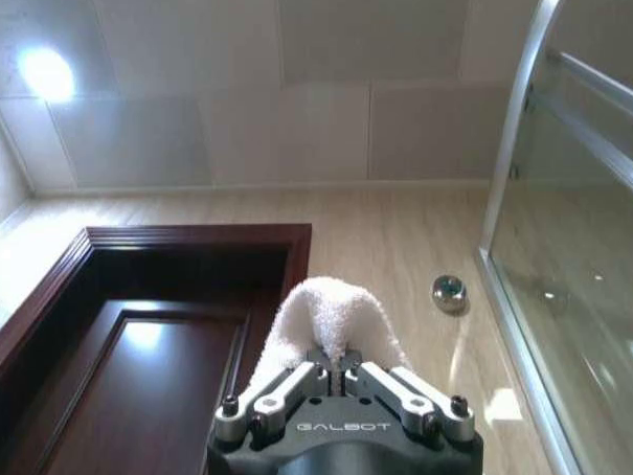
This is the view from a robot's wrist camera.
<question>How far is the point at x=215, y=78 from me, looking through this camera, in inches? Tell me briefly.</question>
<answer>Along the camera's viewing axis, the point at x=215, y=78 is 48 inches out.</answer>
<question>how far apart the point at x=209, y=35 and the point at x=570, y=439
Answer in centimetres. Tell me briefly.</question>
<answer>The 3D distance between the point at x=209, y=35 and the point at x=570, y=439 comes to 127 centimetres.</answer>
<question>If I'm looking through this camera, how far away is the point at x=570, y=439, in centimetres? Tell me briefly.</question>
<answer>Along the camera's viewing axis, the point at x=570, y=439 is 63 centimetres out.</answer>
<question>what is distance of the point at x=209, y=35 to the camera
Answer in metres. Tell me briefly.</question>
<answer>The point at x=209, y=35 appears at a camera distance of 1.15 metres.</answer>
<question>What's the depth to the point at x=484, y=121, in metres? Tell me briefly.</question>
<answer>The point at x=484, y=121 has a depth from the camera of 1.20 metres.</answer>
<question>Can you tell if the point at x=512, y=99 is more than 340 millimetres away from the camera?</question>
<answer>yes</answer>
